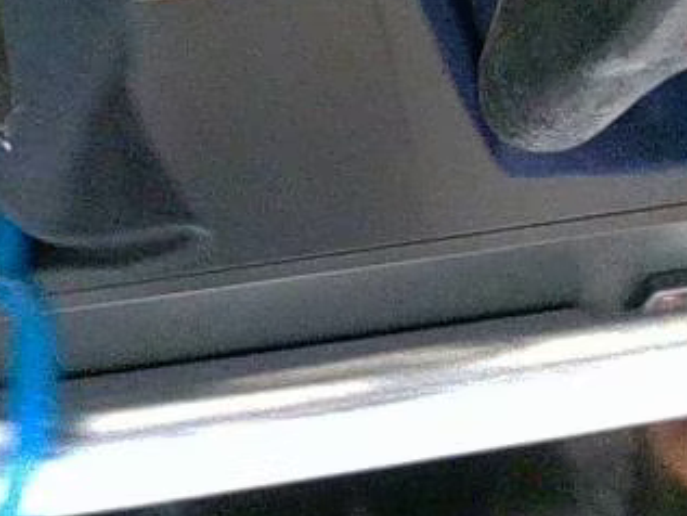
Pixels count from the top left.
How far into the scene is pixel (547, 20), counting from the camera? No need to be exact. Tell me briefly.
Answer: Maybe 9 centimeters.
For this image, determine the depth of the rail at (404, 384). No need to be exact. Answer in a sentence.
Answer: The depth is 14 centimeters.
Out of pixel (261, 434) and pixel (319, 20), which one is the farther away? Answer in a sentence.
Answer: I think pixel (319, 20).
